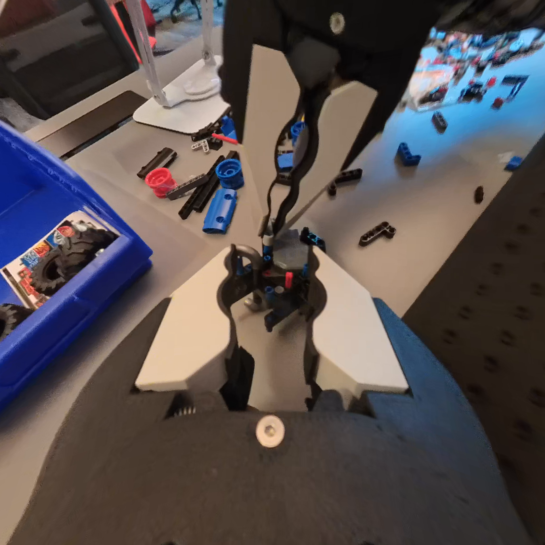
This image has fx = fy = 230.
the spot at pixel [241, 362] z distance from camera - 0.17 meters
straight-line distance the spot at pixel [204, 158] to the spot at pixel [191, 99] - 0.16 meters
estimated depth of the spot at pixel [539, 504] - 0.11 meters
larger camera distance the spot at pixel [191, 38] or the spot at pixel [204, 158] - the spot at pixel [191, 38]
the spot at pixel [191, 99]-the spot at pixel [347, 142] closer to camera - the spot at pixel [347, 142]
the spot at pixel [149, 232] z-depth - 0.26 meters
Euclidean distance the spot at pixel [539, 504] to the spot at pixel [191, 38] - 3.81 meters
